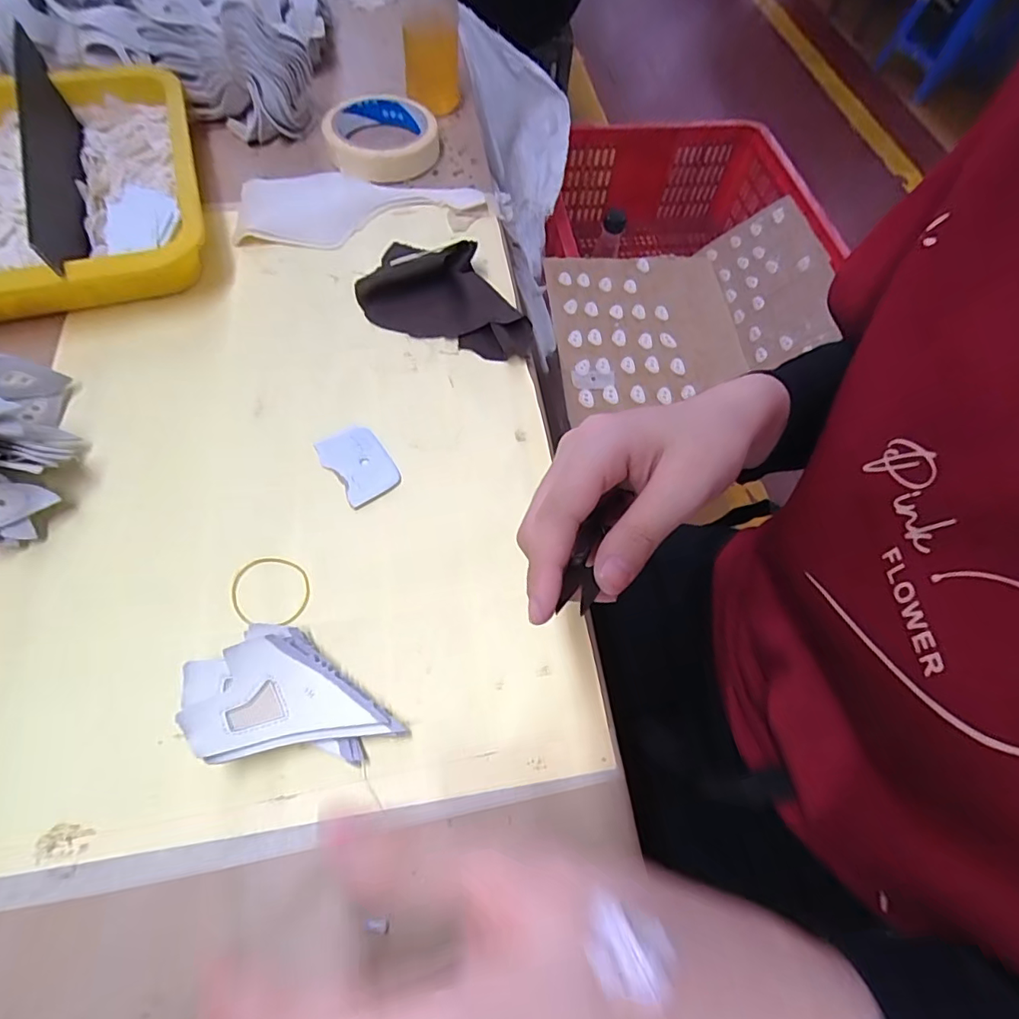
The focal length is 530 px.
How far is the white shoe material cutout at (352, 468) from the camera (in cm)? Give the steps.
Opposite edges: (338, 432), (381, 497)
Actual size ≈ 4.8 cm
Size in pixels = √((381 − 338)² + (497 − 432)²) = 78 px
Distance from the camera = focal length × actual size / size in pixels = 530 × 4.8 / 78 = 32.6 cm
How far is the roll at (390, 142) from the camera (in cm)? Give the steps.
Opposite edges: (324, 140), (440, 140)
Actual size ≈ 10.7 cm
Size in pixels = 440 − 324 = 116 px
Distance from the camera = focal length × actual size / size in pixels = 530 × 10.7 / 116 = 48.9 cm
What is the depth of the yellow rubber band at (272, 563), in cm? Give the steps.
Opposite edges: (229, 591), (311, 591)
Actual size ≈ 4.5 cm
Size in pixels = 311 − 229 = 82 px
Distance from the camera = focal length × actual size / size in pixels = 530 × 4.5 / 82 = 29.1 cm
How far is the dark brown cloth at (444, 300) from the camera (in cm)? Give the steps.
Opposite edges: (354, 284), (534, 338)
Actual size ≈ 13.9 cm
Size in pixels = √((534 − 354)² + (338 − 284)²) = 188 px
Distance from the camera = focal length × actual size / size in pixels = 530 × 13.9 / 188 = 39.2 cm
